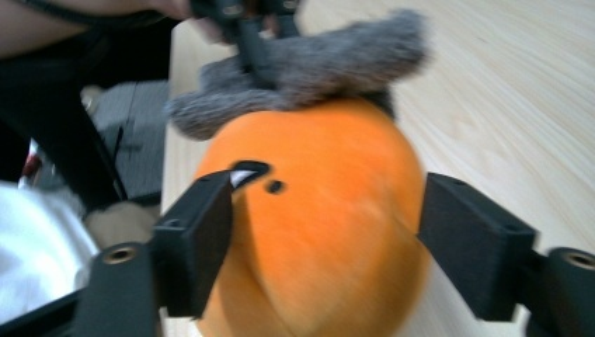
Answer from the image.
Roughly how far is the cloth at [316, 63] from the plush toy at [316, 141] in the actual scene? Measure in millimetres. 36mm
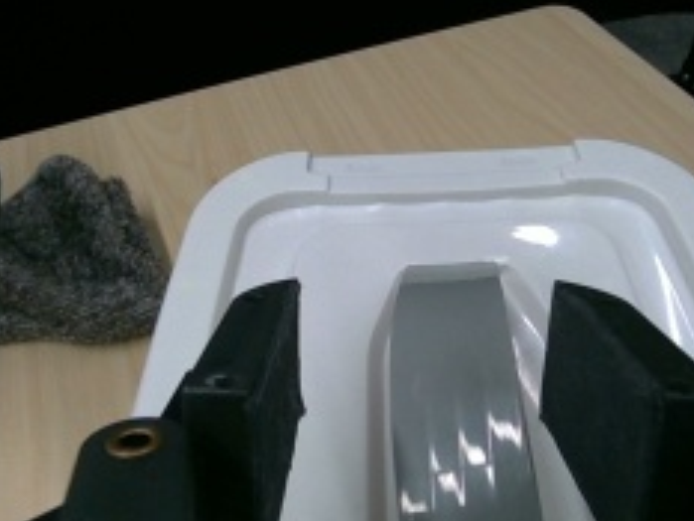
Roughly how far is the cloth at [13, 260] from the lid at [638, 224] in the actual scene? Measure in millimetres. 289mm
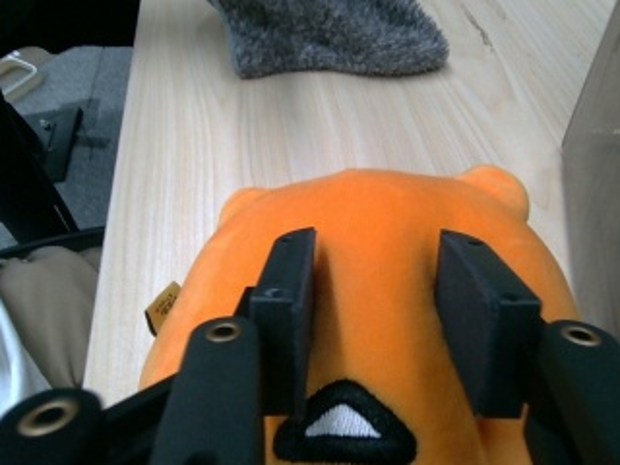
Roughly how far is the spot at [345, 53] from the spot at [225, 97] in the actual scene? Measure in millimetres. 87mm
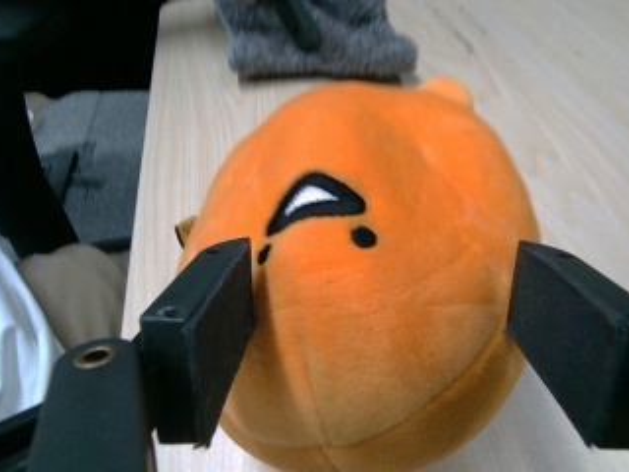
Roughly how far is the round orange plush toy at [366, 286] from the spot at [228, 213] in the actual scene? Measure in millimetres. 48mm
